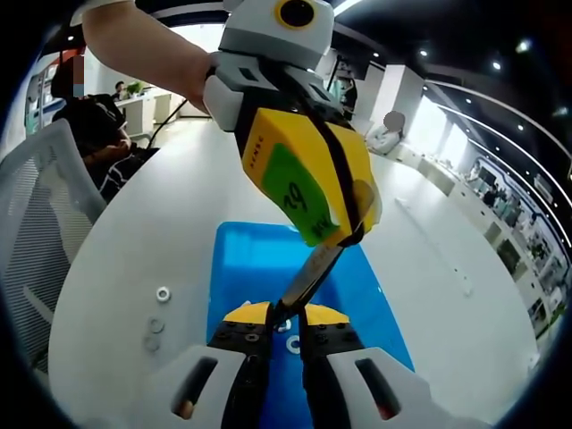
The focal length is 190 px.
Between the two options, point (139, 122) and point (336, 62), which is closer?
point (336, 62)

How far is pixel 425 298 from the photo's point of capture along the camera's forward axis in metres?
0.18

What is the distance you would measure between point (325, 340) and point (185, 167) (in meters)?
0.34

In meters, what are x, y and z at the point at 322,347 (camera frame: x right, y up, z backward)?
(0.015, -0.054, -0.066)

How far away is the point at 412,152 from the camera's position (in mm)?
2452

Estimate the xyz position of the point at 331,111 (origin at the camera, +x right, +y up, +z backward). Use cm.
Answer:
(2.0, 5.0, -7.5)

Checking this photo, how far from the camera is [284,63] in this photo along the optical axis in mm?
95

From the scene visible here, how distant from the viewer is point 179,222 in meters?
0.20

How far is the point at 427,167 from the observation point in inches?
85.56

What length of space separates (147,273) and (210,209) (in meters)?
0.12

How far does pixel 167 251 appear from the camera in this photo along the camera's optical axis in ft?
0.53

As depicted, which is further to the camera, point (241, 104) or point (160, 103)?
point (160, 103)

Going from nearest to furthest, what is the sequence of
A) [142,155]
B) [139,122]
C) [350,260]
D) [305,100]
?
[305,100]
[350,260]
[142,155]
[139,122]

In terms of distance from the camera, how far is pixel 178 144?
383 mm

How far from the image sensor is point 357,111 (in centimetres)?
346.2

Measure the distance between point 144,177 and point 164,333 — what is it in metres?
0.26

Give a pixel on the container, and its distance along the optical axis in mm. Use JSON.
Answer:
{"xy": [246, 268], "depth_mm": 163}

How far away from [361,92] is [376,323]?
4.49 meters

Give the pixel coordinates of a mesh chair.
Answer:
[41, 223]
